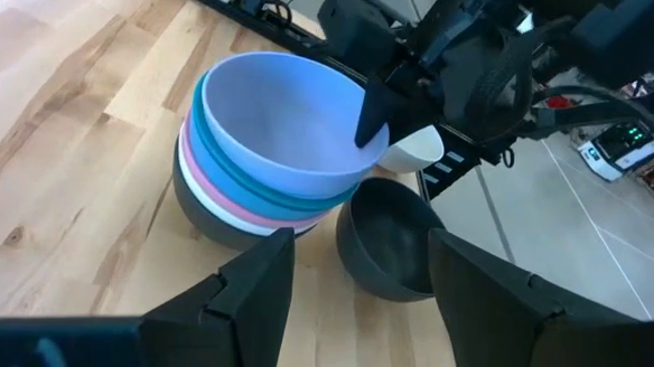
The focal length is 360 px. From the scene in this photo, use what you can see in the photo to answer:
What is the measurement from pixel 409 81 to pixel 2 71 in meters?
0.38

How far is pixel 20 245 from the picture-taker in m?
0.27

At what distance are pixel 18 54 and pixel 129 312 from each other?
0.949 ft

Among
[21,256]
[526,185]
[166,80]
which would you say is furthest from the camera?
[526,185]

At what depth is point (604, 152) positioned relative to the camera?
419.5 cm

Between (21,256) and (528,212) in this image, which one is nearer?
(21,256)

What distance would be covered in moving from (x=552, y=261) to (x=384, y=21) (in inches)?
108.22

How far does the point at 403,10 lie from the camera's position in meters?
1.00

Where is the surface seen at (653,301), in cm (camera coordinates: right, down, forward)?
(267.8, 96.9, 294.1)

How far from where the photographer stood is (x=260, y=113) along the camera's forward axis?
1.103 feet

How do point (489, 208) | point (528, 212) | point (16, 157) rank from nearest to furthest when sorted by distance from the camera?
point (16, 157)
point (489, 208)
point (528, 212)

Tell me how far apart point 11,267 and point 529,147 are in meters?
4.12

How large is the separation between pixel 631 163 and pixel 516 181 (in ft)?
7.21

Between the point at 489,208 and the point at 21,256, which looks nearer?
the point at 21,256

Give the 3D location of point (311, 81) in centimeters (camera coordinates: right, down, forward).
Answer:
(-1.4, -9.5, 33.4)

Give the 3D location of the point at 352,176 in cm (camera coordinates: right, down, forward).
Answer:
(1.8, -0.5, 26.0)

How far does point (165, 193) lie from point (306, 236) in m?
0.16

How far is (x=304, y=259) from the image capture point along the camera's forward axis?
1.301 feet

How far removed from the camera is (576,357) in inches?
1.98

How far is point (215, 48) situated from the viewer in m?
0.54

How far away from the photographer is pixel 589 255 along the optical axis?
9.278 feet

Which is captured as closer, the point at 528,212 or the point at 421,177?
the point at 421,177

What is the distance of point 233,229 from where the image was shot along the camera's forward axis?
0.28m
